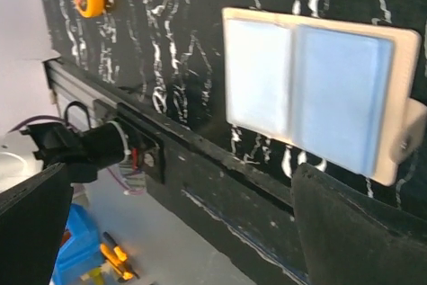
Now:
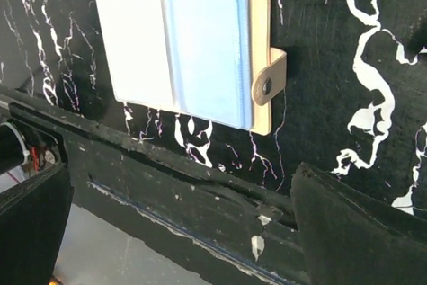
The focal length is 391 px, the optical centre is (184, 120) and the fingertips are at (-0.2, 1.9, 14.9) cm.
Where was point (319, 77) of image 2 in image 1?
out of view
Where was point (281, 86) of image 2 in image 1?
[418, 142]
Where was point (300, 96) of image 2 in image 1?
out of view
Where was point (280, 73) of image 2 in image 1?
[420, 129]
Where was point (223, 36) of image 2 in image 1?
[356, 80]
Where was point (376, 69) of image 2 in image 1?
out of view
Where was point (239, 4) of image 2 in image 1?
[381, 51]
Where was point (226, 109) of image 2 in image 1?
[347, 152]
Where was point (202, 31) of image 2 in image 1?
[333, 72]
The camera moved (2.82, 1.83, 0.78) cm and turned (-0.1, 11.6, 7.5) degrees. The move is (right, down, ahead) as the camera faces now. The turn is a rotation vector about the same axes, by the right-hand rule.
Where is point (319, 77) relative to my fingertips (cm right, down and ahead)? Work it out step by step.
Match in image 1: out of view, so can't triangulate
Depth ≈ 23.7 cm
Right of the camera = (x − centre x) × depth ÷ focal length = (319 − 184) × 23.7 ÷ 391 = 8.2 cm
Down from the camera = (y − centre y) × depth ÷ focal length = (77 − 120) × 23.7 ÷ 391 = -2.6 cm
From the fingertips = (right, down, depth) − fingertips = (8.2, -2.6, 23.7) − (-0.2, 1.9, 14.9) = (8.4, -4.5, 8.8) cm
Is that point where the fingertips would close? no
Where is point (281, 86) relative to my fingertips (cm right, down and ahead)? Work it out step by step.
Match in image 1: (418, 142)
Lens distortion: small
Without the rotation = (418, 142) rotated by (0.1, -11.6, -7.5) degrees = (322, 116)
Shift in x = 322 − 281 = 41 px
Pixels from centre = 322 − 184 = 138 px
Depth = (focal length × move right − pixels from centre × move ahead) ÷ shift = (391 × 2.82 − 138 × 0.78) ÷ 41 = (1102.62 − 107.64) ÷ 41 = 994.98 ÷ 41 = 24.3 cm
Right of the camera = (x − centre x) × depth ÷ focal length = (281 − 184) × 24.3 ÷ 391 = 6.0 cm
Down from the camera = (y − centre y) × depth ÷ focal length = (86 − 120) × 24.3 ÷ 391 = -2.1 cm
From the fingertips = (right, down, depth) − fingertips = (6.0, -2.1, 24.3) − (-0.2, 1.9, 14.9) = (6.2, -4.0, 9.4) cm
Is that point where the fingertips would close? no
